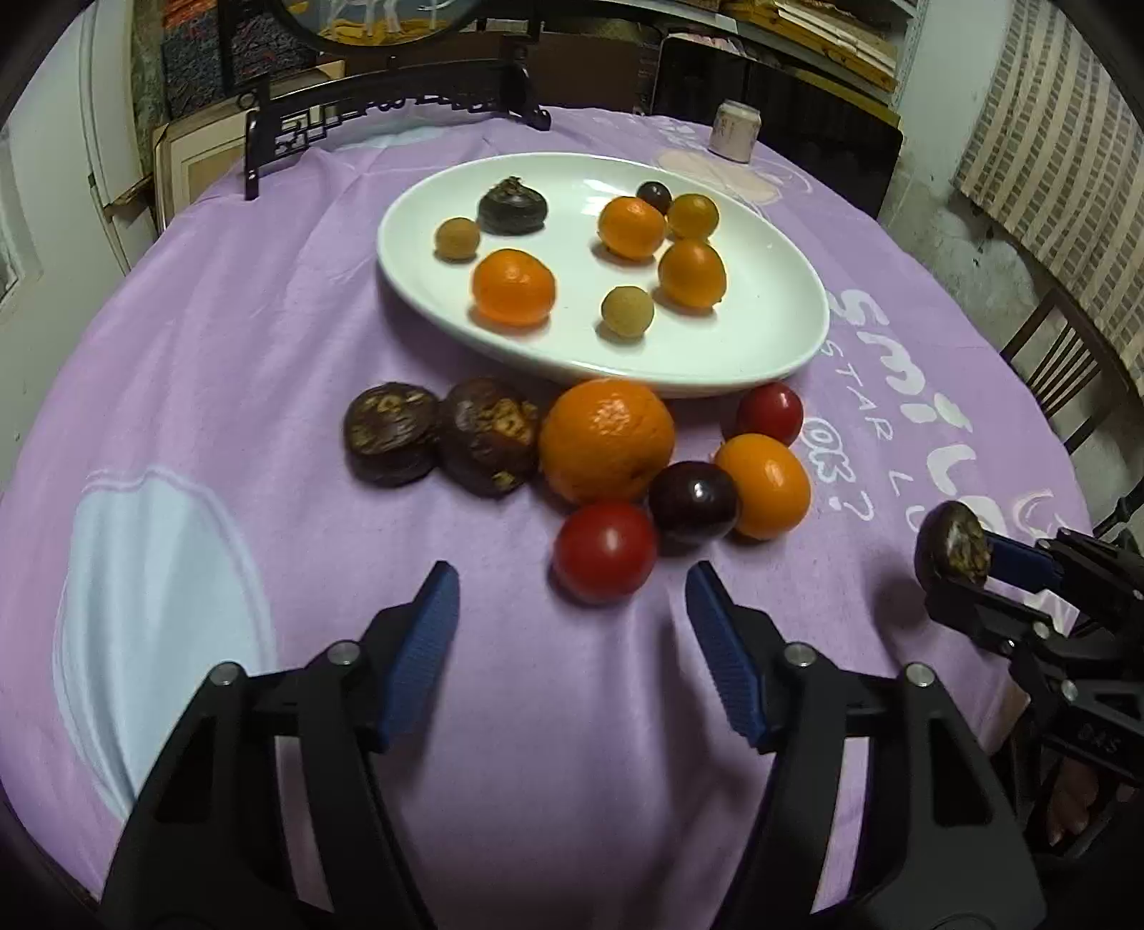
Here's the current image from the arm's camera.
**Scanning the photo from its left edge to its right, does the centre come before or after the white plate located at (772, 317)?
(A) after
(B) before**
B

**Is the white plate located at (772, 317) neither left of the centre nor in the exact middle of the photo?
(A) no
(B) yes**
B

